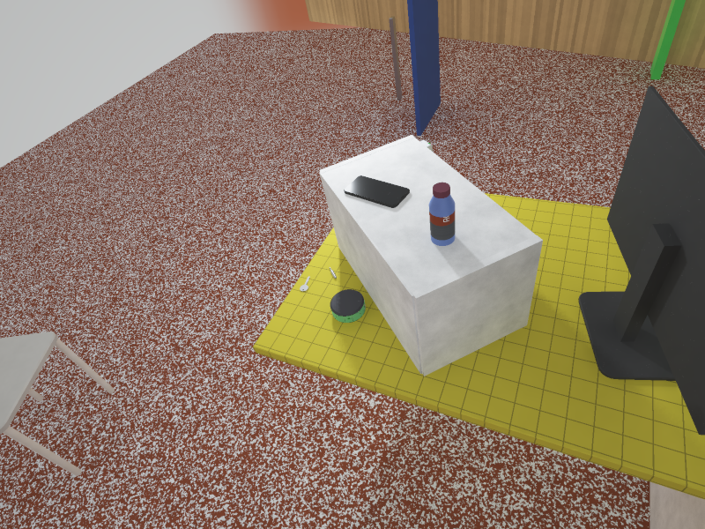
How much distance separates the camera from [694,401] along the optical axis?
2.210 ft

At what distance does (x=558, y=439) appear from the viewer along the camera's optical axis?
2.580 ft

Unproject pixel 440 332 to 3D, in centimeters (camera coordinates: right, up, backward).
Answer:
(17.0, -13.3, -84.0)

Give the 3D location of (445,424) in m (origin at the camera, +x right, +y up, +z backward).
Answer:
(0.369, -0.635, -1.717)

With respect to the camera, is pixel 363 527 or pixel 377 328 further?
pixel 363 527

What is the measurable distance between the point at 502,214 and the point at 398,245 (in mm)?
216

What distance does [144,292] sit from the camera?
101.47 inches

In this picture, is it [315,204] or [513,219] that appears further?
[315,204]

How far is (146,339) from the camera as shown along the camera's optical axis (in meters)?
2.306

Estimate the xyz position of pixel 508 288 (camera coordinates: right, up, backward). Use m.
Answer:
(0.305, -0.047, -0.842)

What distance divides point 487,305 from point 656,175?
0.375 metres

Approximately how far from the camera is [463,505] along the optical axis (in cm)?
150.7

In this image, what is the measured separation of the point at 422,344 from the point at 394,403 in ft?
3.499

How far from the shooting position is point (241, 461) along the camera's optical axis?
1752mm

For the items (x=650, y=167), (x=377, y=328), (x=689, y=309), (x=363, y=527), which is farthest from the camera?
(x=363, y=527)

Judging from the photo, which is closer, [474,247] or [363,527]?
[474,247]

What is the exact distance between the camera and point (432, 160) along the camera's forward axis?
1.031m

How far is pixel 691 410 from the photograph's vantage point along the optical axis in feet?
2.245

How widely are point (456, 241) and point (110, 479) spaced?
1.804 meters

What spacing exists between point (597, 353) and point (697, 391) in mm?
216

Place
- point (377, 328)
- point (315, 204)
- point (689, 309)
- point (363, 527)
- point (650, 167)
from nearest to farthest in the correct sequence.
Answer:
point (689, 309) < point (650, 167) < point (377, 328) < point (363, 527) < point (315, 204)

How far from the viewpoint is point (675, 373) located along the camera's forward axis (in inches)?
28.70

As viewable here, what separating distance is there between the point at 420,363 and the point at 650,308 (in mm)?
443
